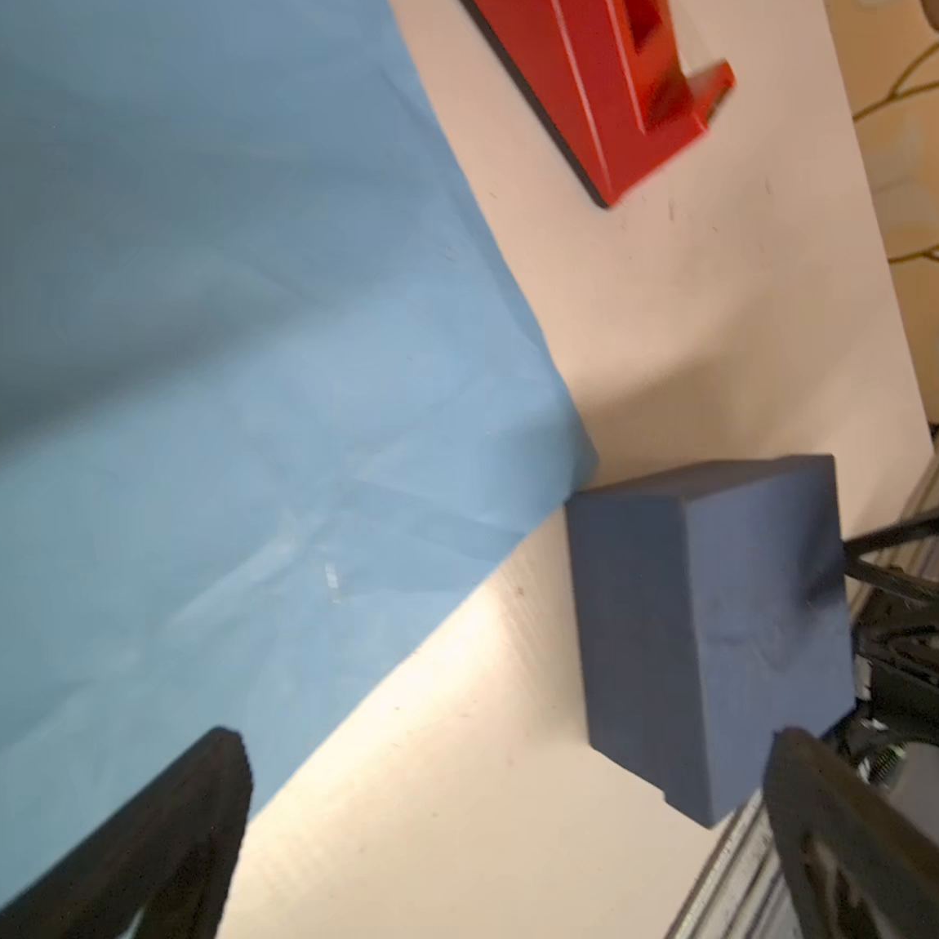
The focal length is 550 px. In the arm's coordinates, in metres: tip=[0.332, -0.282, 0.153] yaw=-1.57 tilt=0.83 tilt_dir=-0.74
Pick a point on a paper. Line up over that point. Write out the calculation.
Paper: at (66, 385)
Spot straight below the gripper: (296, 625)
Error right in the picture: about -0.071 m
Error up in the picture: about 0.076 m
Picture right, in the arm's axes = (cos(yaw), sin(yaw)) = (cos(-1.57), sin(-1.57)) = (0.001, -1.000)
Picture up, in the arm's axes = (-sin(yaw), cos(yaw)) = (1.000, 0.001)
Move = error right * picture right + error up * picture up = -0.071 * (0.001, -1.000) + 0.076 * (1.000, 0.001) = (0.076, 0.071) m
Goal = tip + move = (0.332, -0.282) + (0.076, 0.071) = (0.408, -0.211) m
Distance to move = sqrt(0.076^2 + 0.071^2) = 0.104 m
Already lined up (within 0.02 m)? 0.104 >= 0.02, so no
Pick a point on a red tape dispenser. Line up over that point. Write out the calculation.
Red tape dispenser: at (609, 70)
Spot straight below the gripper: (296, 625)
Error right in the picture: about 0.112 m
Error up in the picture: about 0.221 m
Picture right, in the arm's axes = (cos(yaw), sin(yaw)) = (cos(-1.57), sin(-1.57)) = (0.001, -1.000)
Picture up, in the arm's axes = (-sin(yaw), cos(yaw)) = (1.000, 0.001)
Move = error right * picture right + error up * picture up = 0.112 * (0.001, -1.000) + 0.221 * (1.000, 0.001) = (0.221, -0.112) m
Goal = tip + move = (0.332, -0.282) + (0.221, -0.112) = (0.553, -0.394) m
Distance to move = sqrt(0.221^2 + (-0.112)^2) = 0.248 m
Already lined up (within 0.02 m)? 0.248 >= 0.02, so no
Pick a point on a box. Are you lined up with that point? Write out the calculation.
Box: at (701, 639)
Spot straight below the gripper: (296, 625)
Error right in the picture: about 0.148 m
Error up in the picture: about -0.013 m
Picture right, in the arm's axes = (cos(yaw), sin(yaw)) = (cos(-1.57), sin(-1.57)) = (0.001, -1.000)
Picture up, in the arm's axes = (-sin(yaw), cos(yaw)) = (1.000, 0.001)
Move = error right * picture right + error up * picture up = 0.148 * (0.001, -1.000) + (-0.013) * (1.000, 0.001) = (-0.013, -0.148) m
Goal = tip + move = (0.332, -0.282) + (-0.013, -0.148) = (0.319, -0.430) m
Distance to move = sqrt((-0.013)^2 + (-0.148)^2) = 0.149 m
Lined up (within 0.02 m)? 0.149 >= 0.02, so no
